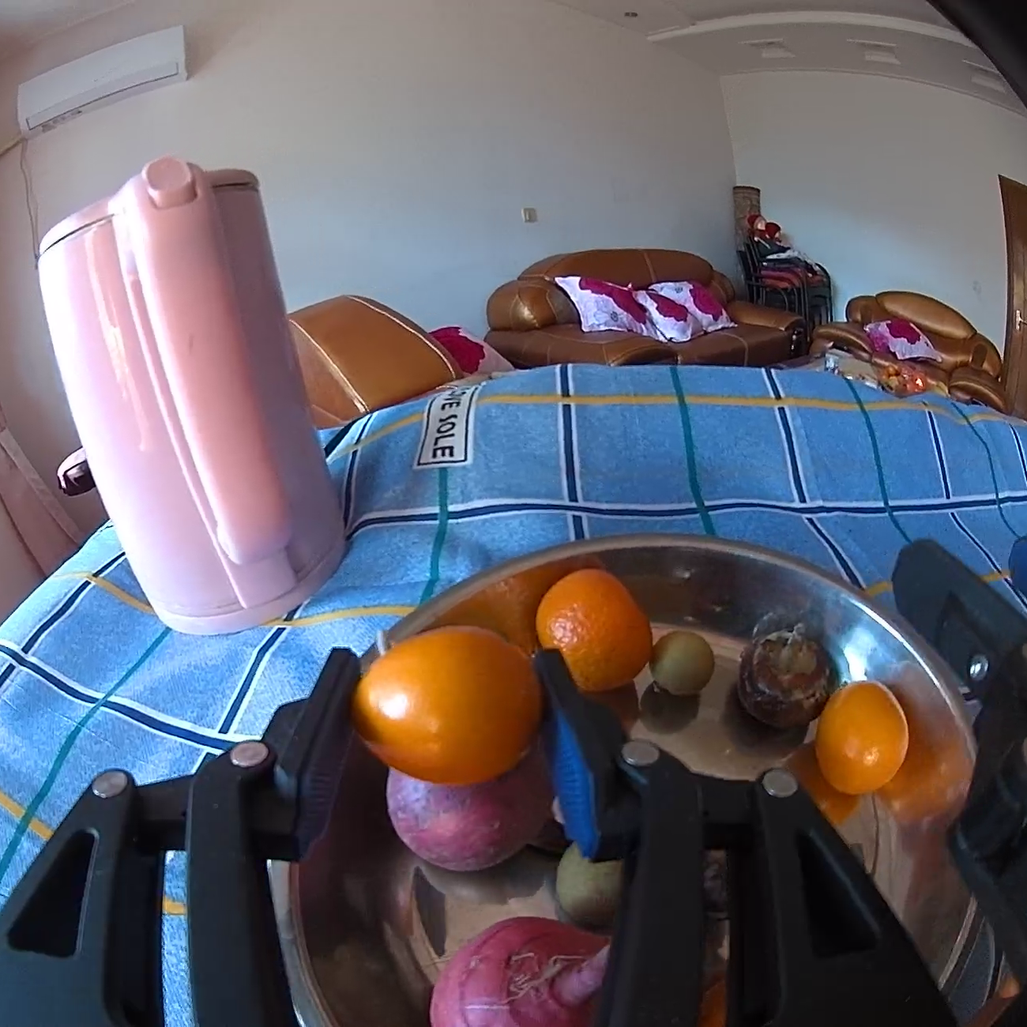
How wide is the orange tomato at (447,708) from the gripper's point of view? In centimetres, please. 3.9 centimetres
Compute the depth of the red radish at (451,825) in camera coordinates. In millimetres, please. 99 millimetres
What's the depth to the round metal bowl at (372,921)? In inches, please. 4.2 inches
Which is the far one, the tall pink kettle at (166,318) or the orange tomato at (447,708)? the tall pink kettle
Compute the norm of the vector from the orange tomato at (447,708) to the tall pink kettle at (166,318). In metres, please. 0.131 metres
